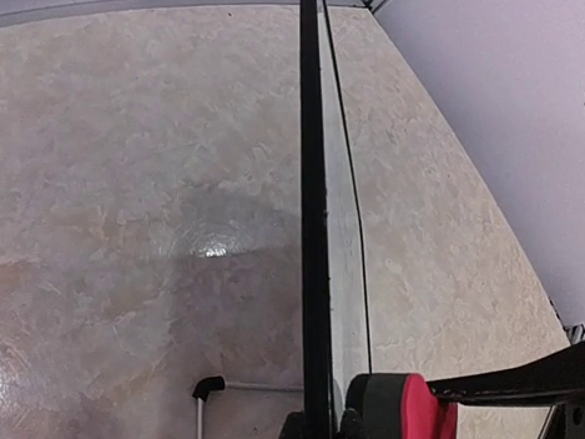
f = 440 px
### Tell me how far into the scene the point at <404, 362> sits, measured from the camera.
0.418 metres.

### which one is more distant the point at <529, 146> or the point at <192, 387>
The point at <529, 146>.

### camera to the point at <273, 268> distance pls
0.379 metres.

